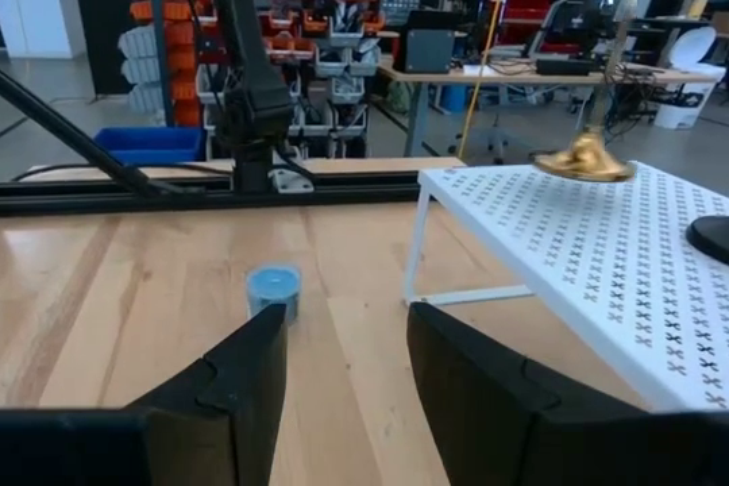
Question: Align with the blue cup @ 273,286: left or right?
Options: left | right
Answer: left

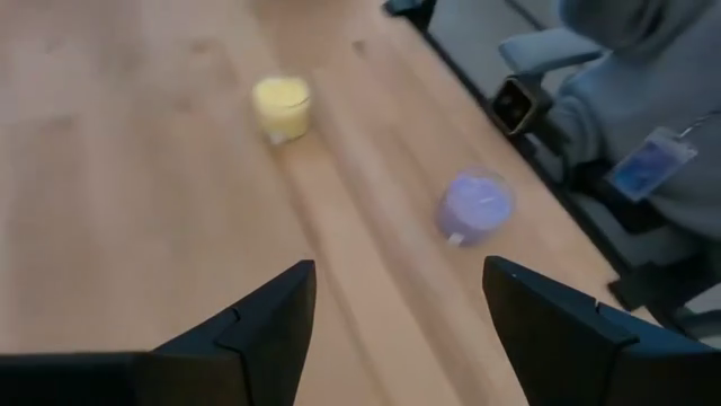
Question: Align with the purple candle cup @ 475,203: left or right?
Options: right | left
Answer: right

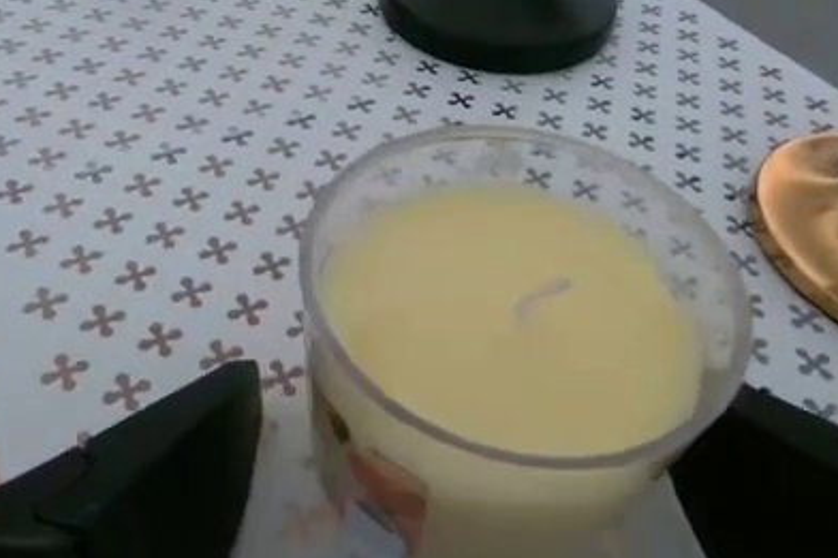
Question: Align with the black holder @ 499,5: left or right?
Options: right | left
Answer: right

